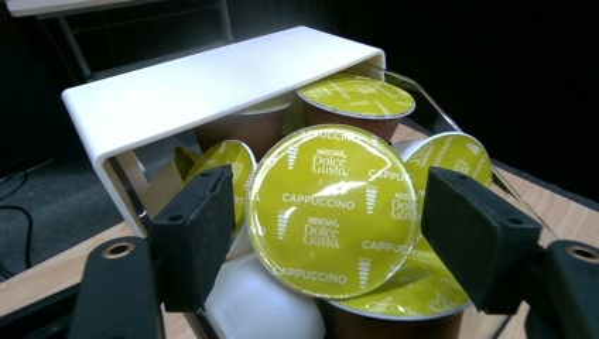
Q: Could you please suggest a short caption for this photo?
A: Gripper among cappuccino capsules
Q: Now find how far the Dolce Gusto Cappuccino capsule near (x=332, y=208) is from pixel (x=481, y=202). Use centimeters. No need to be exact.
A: 4
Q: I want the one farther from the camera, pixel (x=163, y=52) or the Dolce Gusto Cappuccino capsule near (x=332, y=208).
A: pixel (x=163, y=52)
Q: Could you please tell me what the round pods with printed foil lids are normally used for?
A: Making cappuccino in a coffee machine
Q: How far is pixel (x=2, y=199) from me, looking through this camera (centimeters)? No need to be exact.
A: 135
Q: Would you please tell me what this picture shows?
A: A black two-fingered gripper is positioned around a coffee capsule with a yellow-green lid, with more capsules in and around a white-topped holder on a wooden surface.
